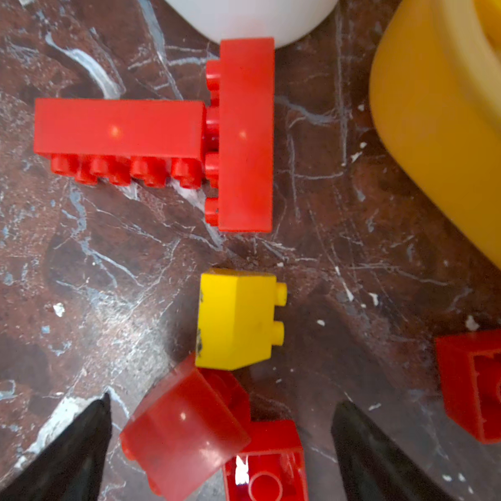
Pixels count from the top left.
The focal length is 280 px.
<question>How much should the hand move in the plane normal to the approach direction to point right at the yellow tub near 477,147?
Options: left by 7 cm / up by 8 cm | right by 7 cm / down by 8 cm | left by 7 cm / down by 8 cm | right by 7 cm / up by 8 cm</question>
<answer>right by 7 cm / up by 8 cm</answer>
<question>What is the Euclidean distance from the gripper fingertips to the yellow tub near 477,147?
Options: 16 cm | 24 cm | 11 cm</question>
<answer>11 cm</answer>
